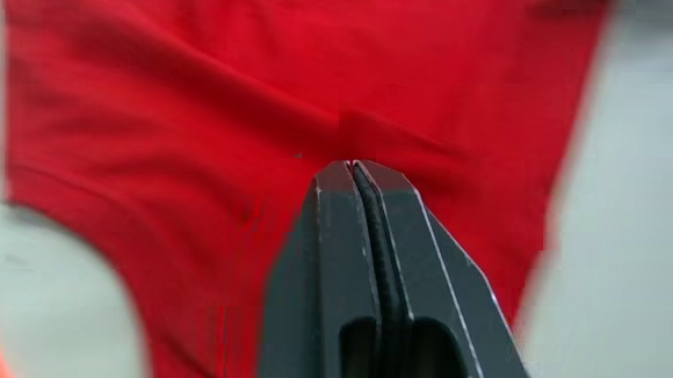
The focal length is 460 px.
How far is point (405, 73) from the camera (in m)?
0.26
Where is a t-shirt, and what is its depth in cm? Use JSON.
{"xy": [380, 26], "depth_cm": 29.0}
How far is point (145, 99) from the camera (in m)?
0.25
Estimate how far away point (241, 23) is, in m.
0.29
